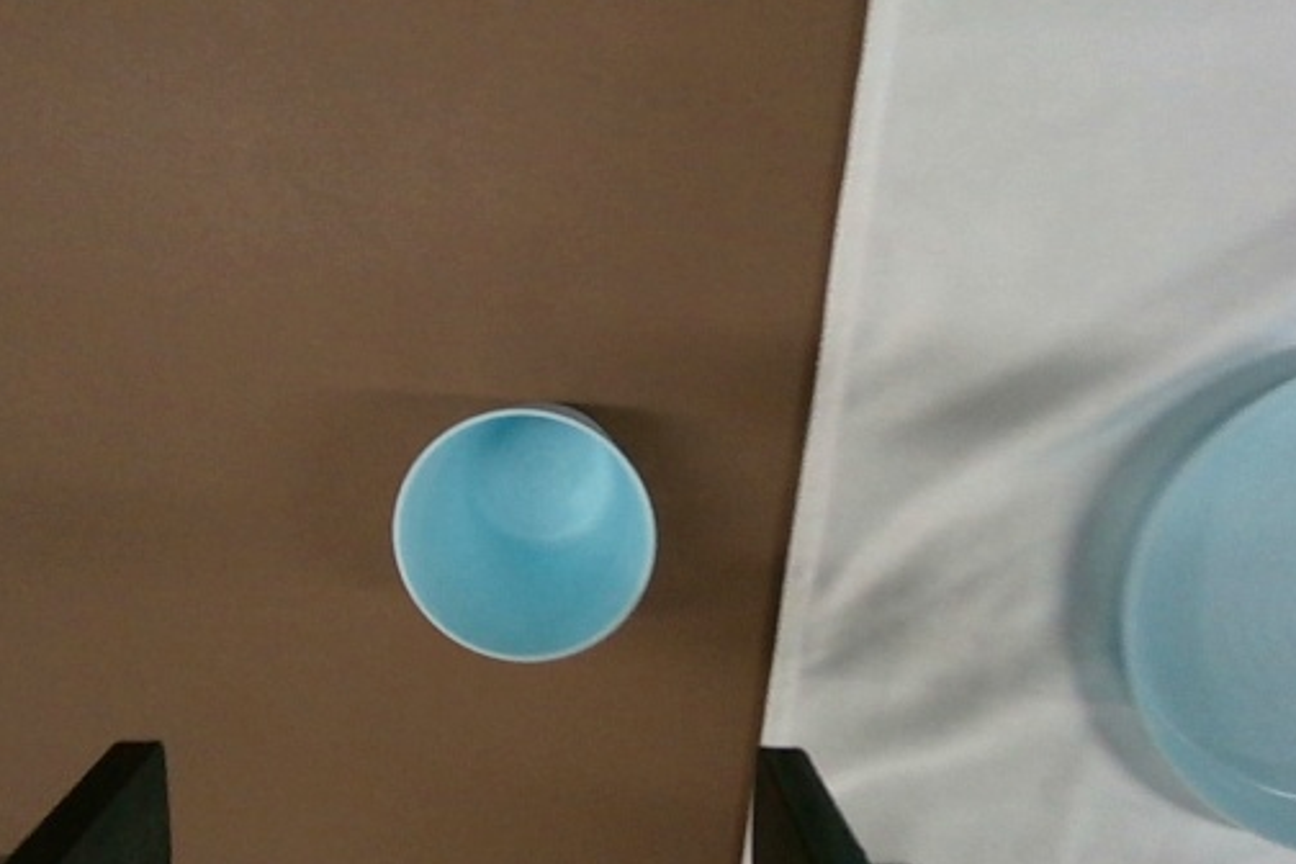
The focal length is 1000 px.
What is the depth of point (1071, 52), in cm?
33.1
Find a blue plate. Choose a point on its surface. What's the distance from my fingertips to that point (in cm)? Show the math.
Where the fingertips would meet: at (459, 804), depth ≈ 16.4 cm
Blue plate: at (1230, 577), depth ≈ 35.1 cm
Forward = object depth - fingertip depth = 35.1 - 16.4 = 18.7 cm
Right of the fingertips ≈ 26.2 cm
Down from the fingertips ≈ -0.9 cm
Straight-line distance = √(forward² + right² + down²) = √(18.7² + 26.2² + (-0.9)²) = 32.2 cm
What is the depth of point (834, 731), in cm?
37.8
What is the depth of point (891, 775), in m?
0.379
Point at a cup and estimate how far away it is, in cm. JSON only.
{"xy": [523, 513], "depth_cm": 37.3}
